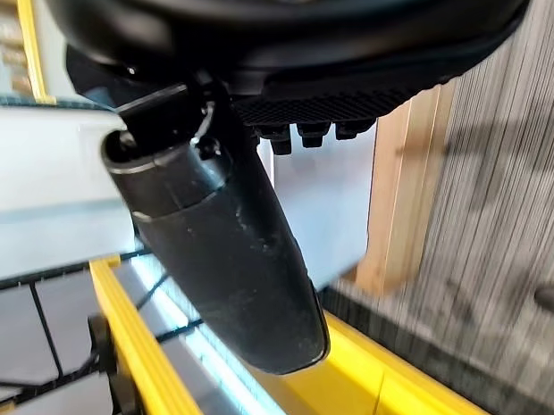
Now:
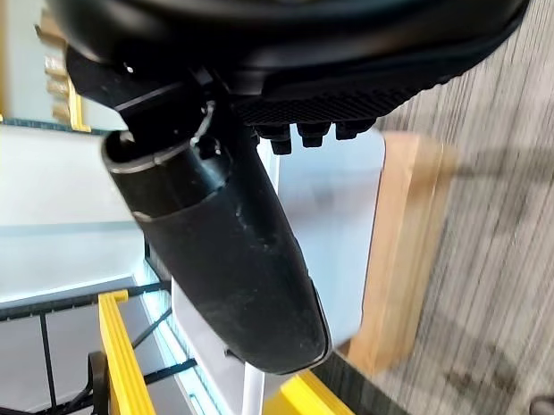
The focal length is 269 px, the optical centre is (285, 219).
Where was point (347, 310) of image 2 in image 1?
[353, 234]
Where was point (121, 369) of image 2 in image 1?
[130, 326]
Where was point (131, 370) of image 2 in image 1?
[140, 327]
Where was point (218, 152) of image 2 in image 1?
on the gripper
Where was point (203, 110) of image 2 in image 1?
on the gripper
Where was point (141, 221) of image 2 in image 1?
on the gripper
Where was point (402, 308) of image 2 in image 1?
[407, 229]
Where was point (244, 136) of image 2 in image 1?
on the gripper
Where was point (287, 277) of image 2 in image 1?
on the gripper
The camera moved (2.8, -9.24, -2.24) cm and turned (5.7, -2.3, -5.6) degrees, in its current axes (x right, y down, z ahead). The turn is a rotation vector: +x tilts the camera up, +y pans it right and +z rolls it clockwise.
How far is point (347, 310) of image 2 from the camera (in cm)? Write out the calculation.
In image 1: (353, 234)
Lens distortion: small
Corrected for the turn = (353, 234) rotated by (-5.7, 2.3, 5.6) degrees = (362, 269)
Shift in y = 269 − 310 = -41 px
Pixels from centre = 269 − 219 = 50 px
Depth = (focal length × move down − pixels from centre × move ahead) ÷ shift = (269 × (-9.24) − 50 × (-2.24)) ÷ (-41) = (-2485.56 − (-112)) ÷ (-41) = -2373.56 ÷ (-41) = 57.9 cm
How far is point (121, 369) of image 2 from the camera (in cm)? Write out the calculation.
In image 1: (130, 326)
Lens distortion: small
Corrected for the turn = (130, 326) rotated by (-5.7, 2.3, 5.6) degrees = (127, 340)
Shift in y = 340 − 369 = -29 px
Pixels from centre = 340 − 219 = 121 px
Depth = (focal length × move down − pixels from centre × move ahead) ÷ shift = (269 × (-9.24) − 121 × (-2.24)) ÷ (-29) = (-2485.56 − (-271.04)) ÷ (-29) = -2214.52 ÷ (-29) = 76.4 cm
